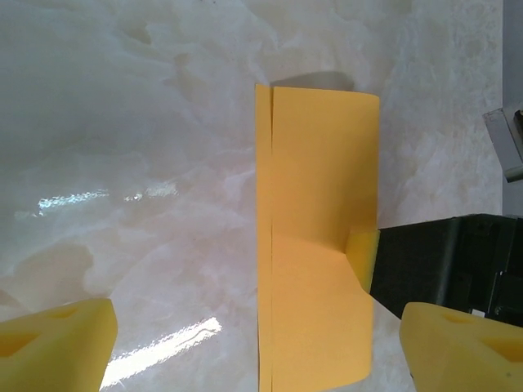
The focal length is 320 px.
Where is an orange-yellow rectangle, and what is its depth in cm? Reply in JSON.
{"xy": [319, 237], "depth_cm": 21.9}
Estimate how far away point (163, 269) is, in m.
0.151
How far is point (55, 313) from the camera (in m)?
0.080
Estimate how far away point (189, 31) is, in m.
0.153
